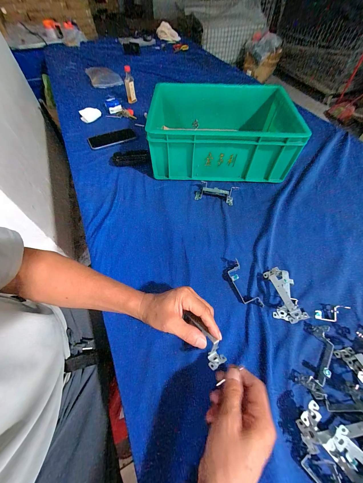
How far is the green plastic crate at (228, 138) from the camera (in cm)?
58.3
